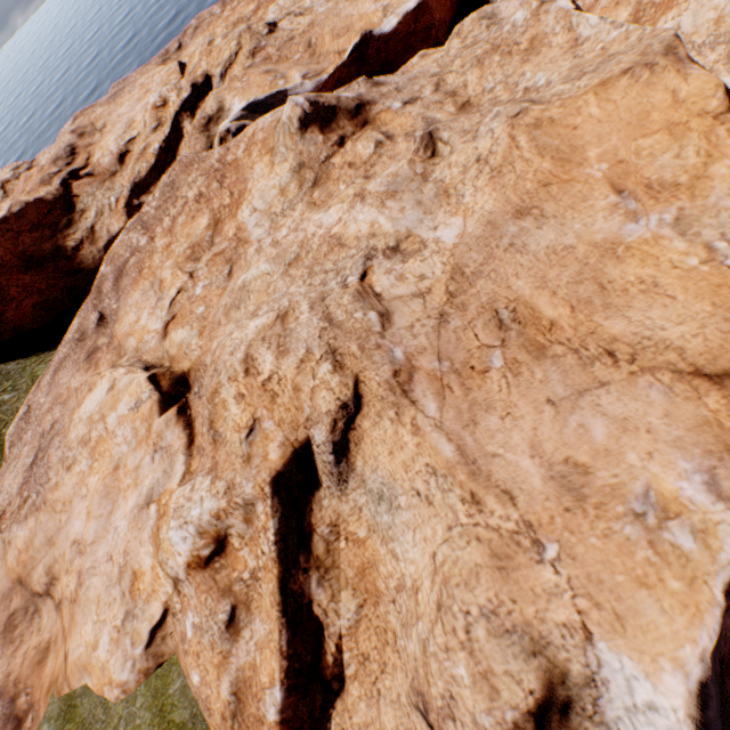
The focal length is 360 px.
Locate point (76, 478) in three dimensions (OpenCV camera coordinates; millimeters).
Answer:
(-14400, 5675, 18250)

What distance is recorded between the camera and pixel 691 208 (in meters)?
11.9

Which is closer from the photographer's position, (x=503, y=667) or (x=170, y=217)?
(x=503, y=667)

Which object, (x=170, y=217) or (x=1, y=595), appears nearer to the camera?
(x=1, y=595)

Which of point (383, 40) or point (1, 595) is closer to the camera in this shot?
point (1, 595)

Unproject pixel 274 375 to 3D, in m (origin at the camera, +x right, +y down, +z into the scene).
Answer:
(-3.57, 0.43, 14.38)

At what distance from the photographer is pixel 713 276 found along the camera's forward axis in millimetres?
10914

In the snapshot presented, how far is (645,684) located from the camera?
24.8ft

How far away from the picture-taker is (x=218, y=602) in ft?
42.1

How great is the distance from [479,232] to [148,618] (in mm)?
19943

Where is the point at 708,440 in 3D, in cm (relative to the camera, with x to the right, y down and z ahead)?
(892, 197, 947)

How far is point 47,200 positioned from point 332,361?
4006cm

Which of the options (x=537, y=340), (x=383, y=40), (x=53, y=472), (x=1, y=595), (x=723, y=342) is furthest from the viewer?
(x=383, y=40)

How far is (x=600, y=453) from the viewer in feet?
32.5

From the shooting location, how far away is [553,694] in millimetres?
8109

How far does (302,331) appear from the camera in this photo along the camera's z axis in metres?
14.6

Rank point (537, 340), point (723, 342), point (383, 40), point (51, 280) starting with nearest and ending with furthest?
point (723, 342) < point (537, 340) < point (383, 40) < point (51, 280)

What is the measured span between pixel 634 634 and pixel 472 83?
25.7 metres

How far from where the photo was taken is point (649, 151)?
41.8 feet

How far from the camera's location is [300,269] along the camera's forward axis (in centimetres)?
1833

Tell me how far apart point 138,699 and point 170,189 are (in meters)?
29.1

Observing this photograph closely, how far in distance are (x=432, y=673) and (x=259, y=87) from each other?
37109 mm

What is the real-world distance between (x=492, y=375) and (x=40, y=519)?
2209cm
